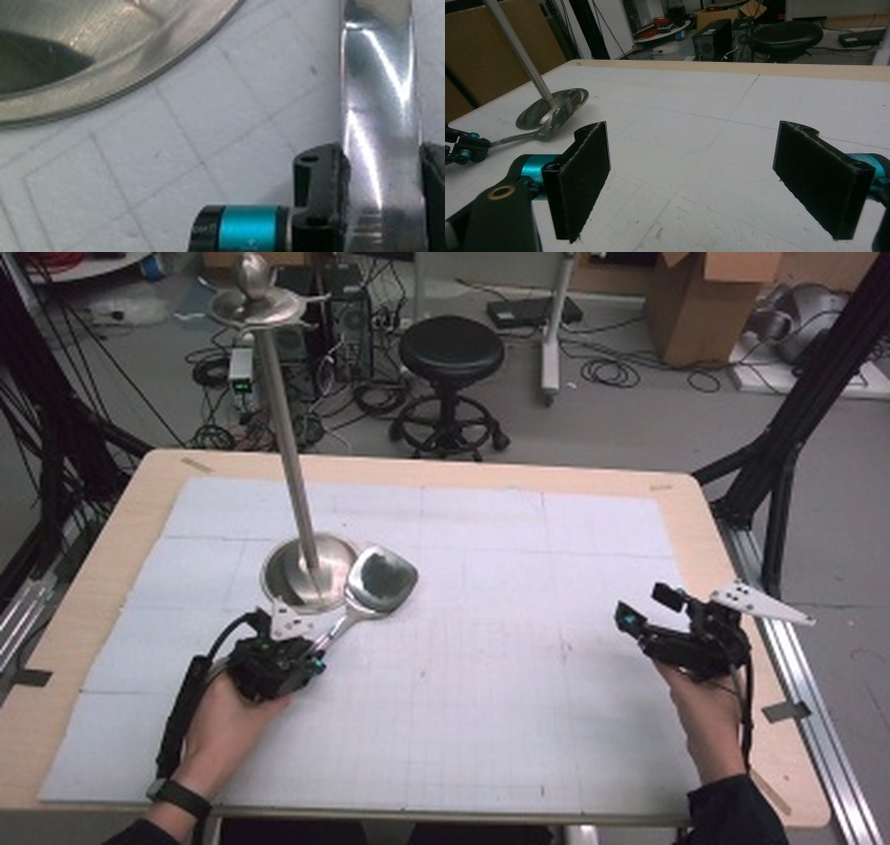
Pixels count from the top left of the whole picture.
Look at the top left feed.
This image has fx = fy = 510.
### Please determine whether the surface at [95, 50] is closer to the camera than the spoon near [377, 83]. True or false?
False

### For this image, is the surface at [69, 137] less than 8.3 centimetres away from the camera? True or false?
False

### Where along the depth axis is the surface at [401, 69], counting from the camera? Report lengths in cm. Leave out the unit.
10.4

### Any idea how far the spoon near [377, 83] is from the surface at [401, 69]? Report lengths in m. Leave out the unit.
0.006

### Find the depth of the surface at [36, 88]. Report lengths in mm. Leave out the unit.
148

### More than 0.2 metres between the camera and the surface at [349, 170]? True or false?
False

